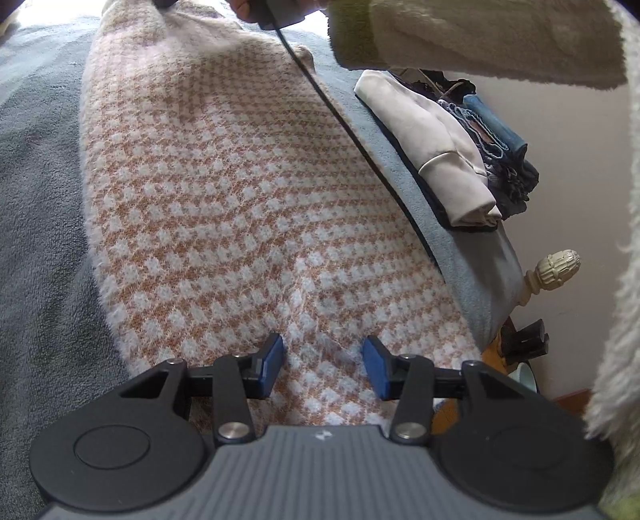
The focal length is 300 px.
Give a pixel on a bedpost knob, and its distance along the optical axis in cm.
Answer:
[556, 268], 59.4 cm

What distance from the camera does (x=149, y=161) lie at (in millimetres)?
154

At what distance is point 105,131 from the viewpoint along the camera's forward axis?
0.465 ft

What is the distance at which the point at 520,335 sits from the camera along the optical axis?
1.397 metres

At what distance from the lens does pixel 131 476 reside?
1.61 inches

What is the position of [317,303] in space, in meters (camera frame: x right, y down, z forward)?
(-0.002, 0.019, 0.180)

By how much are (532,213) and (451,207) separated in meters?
1.426

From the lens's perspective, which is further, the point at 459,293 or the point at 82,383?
the point at 459,293

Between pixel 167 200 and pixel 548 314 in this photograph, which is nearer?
pixel 167 200

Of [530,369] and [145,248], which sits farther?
[530,369]

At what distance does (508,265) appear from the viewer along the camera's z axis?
1.703 ft

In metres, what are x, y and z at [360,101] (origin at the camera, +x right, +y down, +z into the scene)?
(0.066, -0.282, 0.432)

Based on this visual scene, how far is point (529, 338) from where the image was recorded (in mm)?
1319

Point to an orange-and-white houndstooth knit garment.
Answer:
(239, 192)

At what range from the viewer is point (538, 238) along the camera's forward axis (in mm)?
1348

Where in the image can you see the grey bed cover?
[36,223]

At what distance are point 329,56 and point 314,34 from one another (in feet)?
0.463

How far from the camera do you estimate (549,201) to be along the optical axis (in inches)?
49.12

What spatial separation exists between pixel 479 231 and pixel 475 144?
20.3 centimetres

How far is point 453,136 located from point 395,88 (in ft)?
0.511
